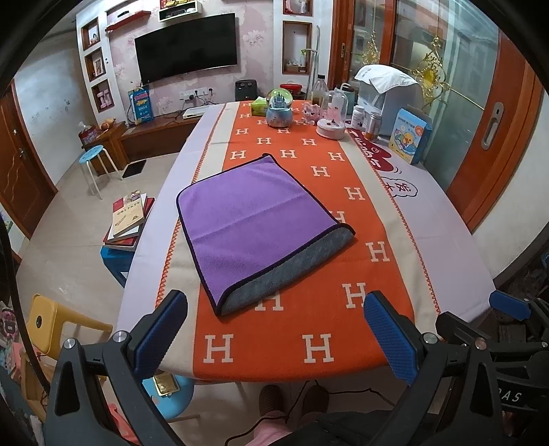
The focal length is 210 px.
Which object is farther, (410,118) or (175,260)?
(410,118)

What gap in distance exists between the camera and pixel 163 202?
1.574ft

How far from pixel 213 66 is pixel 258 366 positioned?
94.56 inches

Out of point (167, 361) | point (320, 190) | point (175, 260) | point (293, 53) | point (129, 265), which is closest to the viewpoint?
point (167, 361)

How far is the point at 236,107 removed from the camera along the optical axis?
2.960ft

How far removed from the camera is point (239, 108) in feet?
2.918

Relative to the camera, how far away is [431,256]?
37.8 centimetres

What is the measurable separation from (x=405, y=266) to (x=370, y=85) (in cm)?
74.4

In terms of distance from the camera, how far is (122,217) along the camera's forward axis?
27.20 inches

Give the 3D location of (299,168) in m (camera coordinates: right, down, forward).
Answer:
(0.072, -0.173, 0.557)

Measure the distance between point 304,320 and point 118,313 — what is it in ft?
4.184

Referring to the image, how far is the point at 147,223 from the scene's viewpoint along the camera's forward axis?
17.22 inches

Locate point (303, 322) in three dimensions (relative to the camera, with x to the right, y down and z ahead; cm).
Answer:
(4.8, 14.1, 30.7)

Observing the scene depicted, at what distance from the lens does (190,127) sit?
6.054 feet

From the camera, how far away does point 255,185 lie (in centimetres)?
50.0

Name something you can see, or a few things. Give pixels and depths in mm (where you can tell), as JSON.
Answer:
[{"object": "orange tablecloth", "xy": [309, 309], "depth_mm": 321}, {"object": "snow globe", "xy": [280, 112], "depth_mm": 680}, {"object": "purple towel", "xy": [254, 220], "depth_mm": 433}, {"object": "yellow chair", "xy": [51, 326]}, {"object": "blue box", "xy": [408, 136], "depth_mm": 568}]

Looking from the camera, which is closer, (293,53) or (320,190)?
(320,190)

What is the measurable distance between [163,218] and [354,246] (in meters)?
0.421
